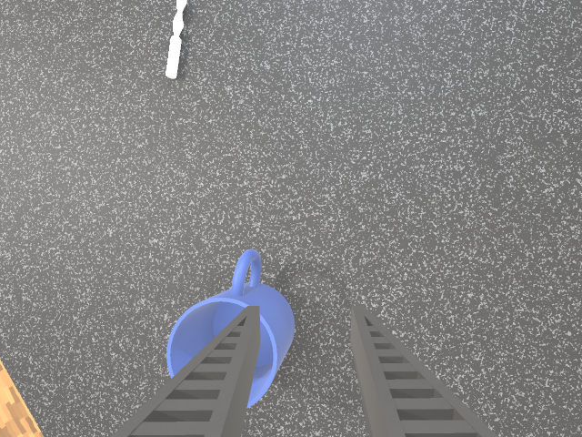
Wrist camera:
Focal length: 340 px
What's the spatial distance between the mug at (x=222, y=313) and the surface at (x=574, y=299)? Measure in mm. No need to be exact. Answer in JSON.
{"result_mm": 340}
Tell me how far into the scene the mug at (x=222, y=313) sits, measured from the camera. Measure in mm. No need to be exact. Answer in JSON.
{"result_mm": 352}
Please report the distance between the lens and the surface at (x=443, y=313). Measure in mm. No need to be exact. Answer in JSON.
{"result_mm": 321}
